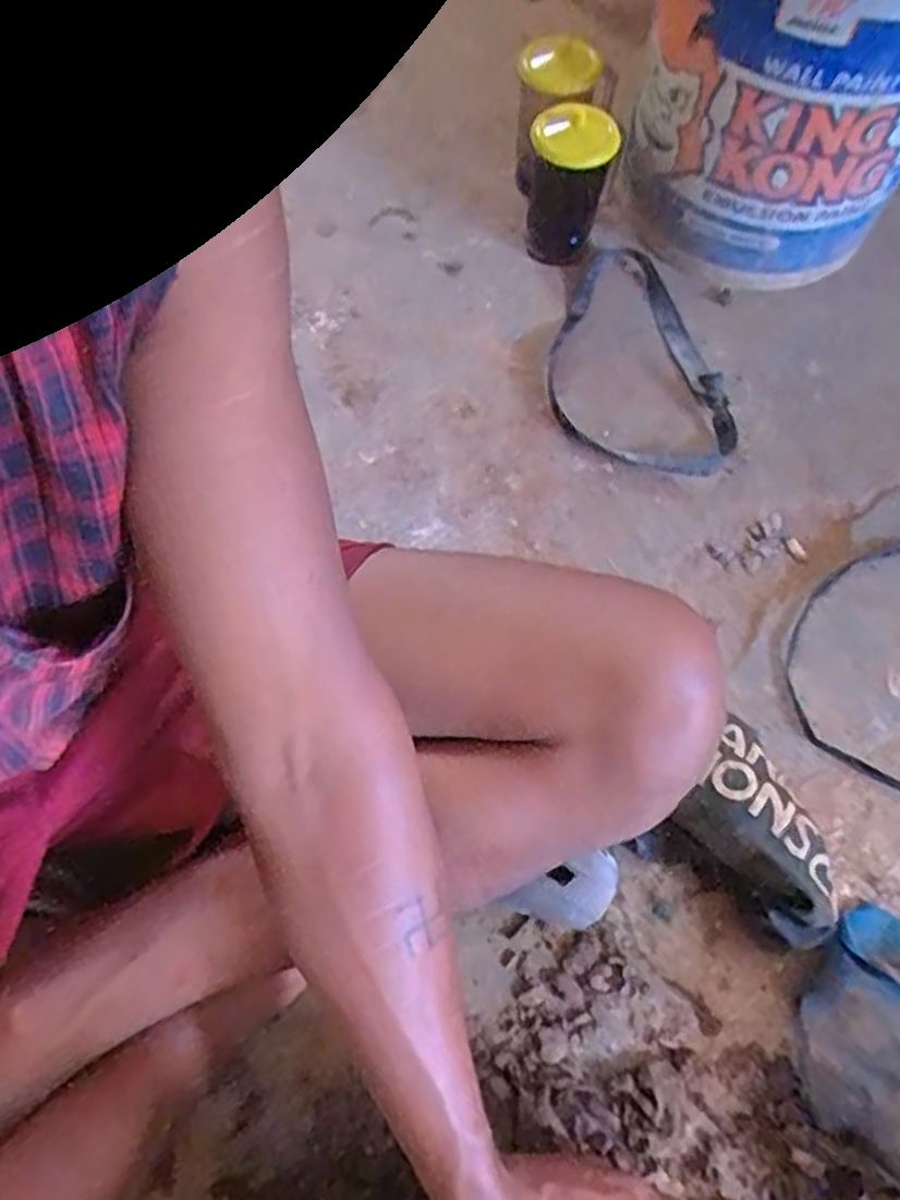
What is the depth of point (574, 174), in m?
0.746
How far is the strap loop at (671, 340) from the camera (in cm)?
79.7
